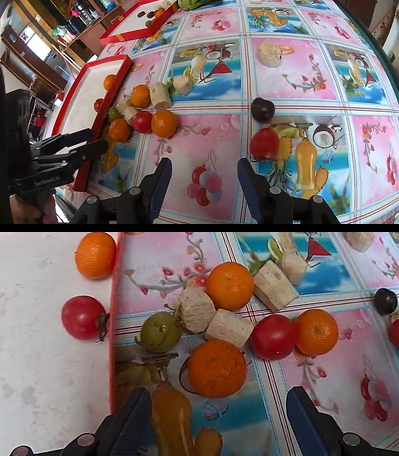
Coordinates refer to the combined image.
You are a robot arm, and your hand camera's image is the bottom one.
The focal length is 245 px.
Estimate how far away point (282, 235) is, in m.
0.24
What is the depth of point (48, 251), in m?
0.17
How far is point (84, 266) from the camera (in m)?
0.15
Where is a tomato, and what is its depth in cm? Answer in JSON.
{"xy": [84, 317], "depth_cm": 13.5}
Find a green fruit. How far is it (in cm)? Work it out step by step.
Pixel: (160, 331)
Edges: (145, 320), (175, 345)
Span in the image = √((175 - 145)² + (345 - 320)²) = 39 px
Actual span ≈ 2.5 cm
Distance = focal length × actual span / span in the image = 245 × 2.5 / 39 = 15.7 cm
